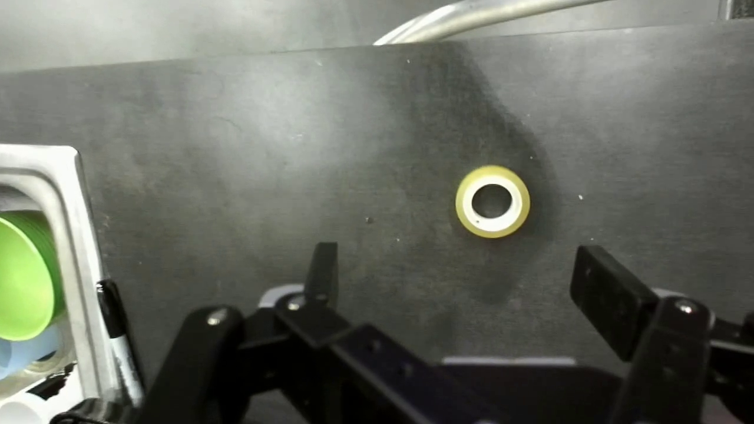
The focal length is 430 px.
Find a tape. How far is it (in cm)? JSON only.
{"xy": [492, 227], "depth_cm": 28.2}
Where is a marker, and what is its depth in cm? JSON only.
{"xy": [121, 341], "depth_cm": 36.2}
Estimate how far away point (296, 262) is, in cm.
32.7
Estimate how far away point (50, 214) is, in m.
0.354
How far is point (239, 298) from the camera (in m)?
0.344
